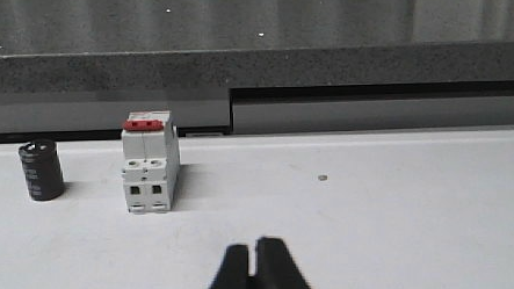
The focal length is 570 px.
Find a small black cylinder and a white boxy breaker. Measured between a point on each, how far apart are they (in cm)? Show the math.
Small black cylinder: at (42, 171), depth ≈ 48.4 cm
White boxy breaker: at (147, 136), depth ≈ 45.8 cm
Offset across the image ≈ 9.8 cm
Depth offset = 48.4 − 45.8 = 2.6 cm
Total distance = √(offset across the image² + depth offset²) = √(9.8² + 2.6²) = 10.1 cm
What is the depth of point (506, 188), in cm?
48.7
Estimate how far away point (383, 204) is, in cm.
47.2
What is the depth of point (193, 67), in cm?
54.7
